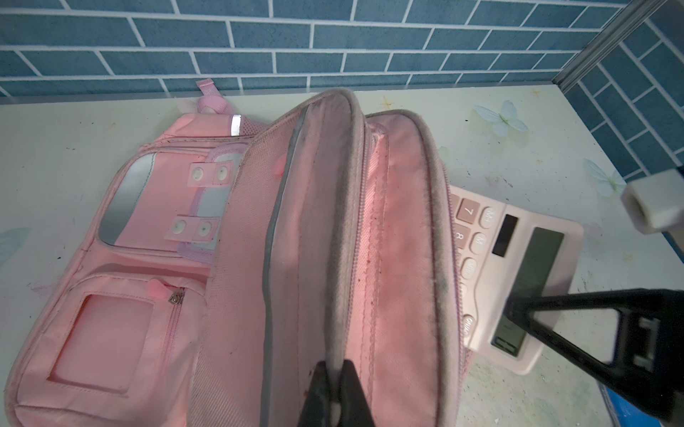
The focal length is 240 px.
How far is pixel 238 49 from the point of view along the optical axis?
0.386 meters

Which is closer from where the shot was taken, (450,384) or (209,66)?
(450,384)

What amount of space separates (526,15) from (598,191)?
1.120 ft

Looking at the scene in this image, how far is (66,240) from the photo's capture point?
29.5 cm

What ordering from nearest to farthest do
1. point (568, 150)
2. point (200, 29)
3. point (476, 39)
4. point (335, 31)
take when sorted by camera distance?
1. point (200, 29)
2. point (335, 31)
3. point (476, 39)
4. point (568, 150)

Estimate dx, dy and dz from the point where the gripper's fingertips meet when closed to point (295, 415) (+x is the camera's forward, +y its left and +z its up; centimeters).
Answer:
(1.5, 1.6, -2.7)

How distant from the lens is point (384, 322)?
10.9 cm

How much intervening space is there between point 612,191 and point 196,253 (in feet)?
2.437

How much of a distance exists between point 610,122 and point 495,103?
0.288 m

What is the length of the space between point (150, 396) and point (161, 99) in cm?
39.9

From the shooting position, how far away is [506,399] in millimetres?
304

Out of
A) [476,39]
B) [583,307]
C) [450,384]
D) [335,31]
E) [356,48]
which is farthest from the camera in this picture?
[476,39]

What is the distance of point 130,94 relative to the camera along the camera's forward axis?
396 mm

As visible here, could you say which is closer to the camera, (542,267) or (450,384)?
(450,384)

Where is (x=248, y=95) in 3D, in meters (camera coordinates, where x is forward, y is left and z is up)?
(0.440, 0.156, 0.238)

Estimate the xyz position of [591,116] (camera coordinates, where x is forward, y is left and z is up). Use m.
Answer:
(0.578, -0.625, 0.264)

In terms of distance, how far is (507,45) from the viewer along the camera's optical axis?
491mm

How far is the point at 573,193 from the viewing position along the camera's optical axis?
17.91 inches

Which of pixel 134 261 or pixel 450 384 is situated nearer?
pixel 450 384

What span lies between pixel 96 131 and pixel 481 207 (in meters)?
0.515

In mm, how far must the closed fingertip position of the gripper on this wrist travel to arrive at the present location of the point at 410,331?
38

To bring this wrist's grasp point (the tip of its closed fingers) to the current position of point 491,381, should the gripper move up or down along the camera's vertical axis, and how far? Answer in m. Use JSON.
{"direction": "down", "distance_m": 0.128}

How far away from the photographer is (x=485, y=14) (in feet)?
1.395

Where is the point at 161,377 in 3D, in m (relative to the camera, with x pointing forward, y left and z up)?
(0.230, 0.165, -0.130)

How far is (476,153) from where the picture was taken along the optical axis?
0.451m

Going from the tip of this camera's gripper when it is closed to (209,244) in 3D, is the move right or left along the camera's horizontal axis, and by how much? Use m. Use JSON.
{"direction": "left", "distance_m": 0.140}

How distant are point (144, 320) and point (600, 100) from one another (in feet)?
3.128
